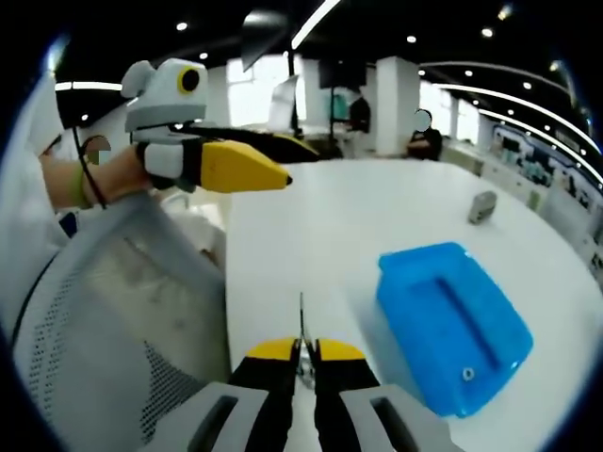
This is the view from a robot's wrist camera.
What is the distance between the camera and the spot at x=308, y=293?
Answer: approximately 0.7 feet
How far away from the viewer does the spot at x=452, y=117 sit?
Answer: approximately 11.7 feet
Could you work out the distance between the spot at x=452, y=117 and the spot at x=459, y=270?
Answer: approximately 20.4 feet
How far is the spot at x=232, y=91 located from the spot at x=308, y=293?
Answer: approximately 13.4 feet
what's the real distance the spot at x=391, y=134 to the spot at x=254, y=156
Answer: approximately 13.3 feet
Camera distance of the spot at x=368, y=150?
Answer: approximately 13.1 feet
